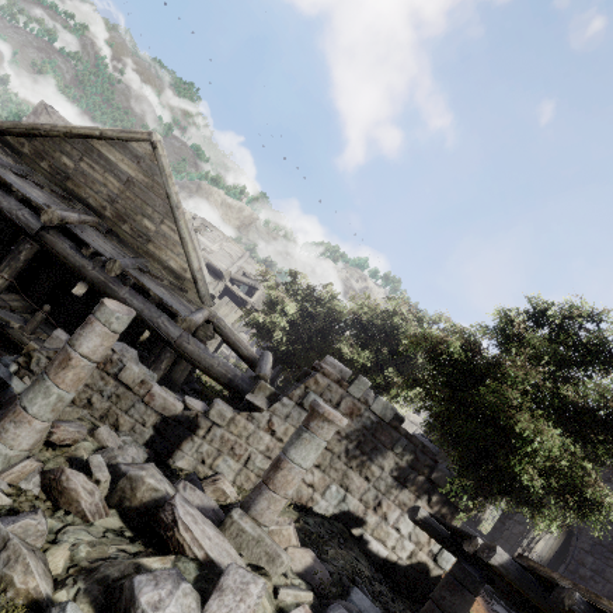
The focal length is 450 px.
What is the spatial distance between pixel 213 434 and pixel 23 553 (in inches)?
190

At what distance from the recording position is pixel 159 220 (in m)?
13.2

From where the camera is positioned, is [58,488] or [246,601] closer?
[246,601]

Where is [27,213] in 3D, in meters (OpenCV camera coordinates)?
(-6.69, -2.19, 10.28)

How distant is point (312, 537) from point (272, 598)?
2346mm

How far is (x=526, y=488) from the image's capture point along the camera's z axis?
396 inches

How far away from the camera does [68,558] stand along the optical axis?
15.4ft

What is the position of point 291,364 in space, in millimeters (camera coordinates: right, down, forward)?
(-1040, 3544, 27011)

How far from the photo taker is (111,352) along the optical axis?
8.39 m

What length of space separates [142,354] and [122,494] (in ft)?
38.4

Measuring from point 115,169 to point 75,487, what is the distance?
10.3 meters

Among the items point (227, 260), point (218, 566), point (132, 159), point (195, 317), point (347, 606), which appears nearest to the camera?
point (218, 566)

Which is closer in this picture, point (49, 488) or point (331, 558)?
point (49, 488)

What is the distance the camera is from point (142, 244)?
1312cm

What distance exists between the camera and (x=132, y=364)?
27.7 feet

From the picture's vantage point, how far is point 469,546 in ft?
21.3

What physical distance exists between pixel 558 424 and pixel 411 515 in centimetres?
468

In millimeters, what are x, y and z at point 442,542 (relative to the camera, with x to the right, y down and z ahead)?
(2288, 4042, 7701)

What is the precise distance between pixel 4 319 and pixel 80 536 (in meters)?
6.75

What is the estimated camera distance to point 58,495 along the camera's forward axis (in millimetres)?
5551

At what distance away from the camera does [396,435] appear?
977 centimetres

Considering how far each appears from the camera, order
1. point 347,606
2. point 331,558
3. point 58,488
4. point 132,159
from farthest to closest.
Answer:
point 132,159
point 331,558
point 347,606
point 58,488

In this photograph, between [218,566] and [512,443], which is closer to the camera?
[218,566]
